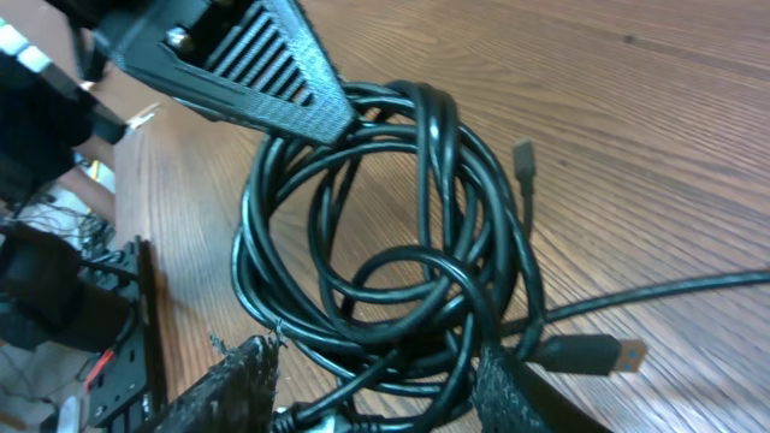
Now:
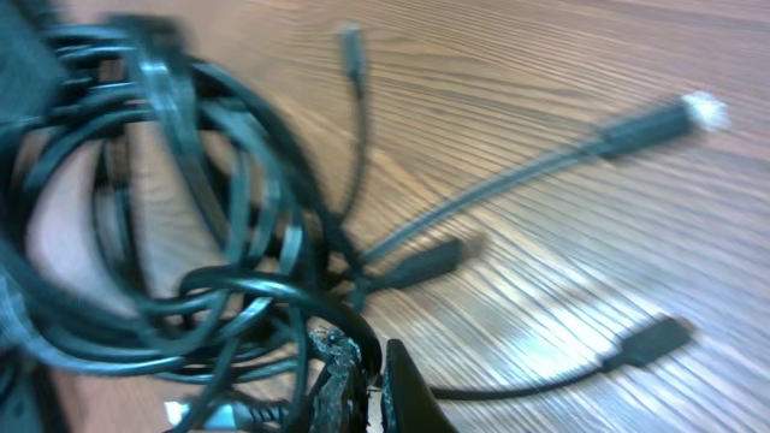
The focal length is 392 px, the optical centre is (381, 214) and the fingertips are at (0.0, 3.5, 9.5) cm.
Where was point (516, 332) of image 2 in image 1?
[626, 415]
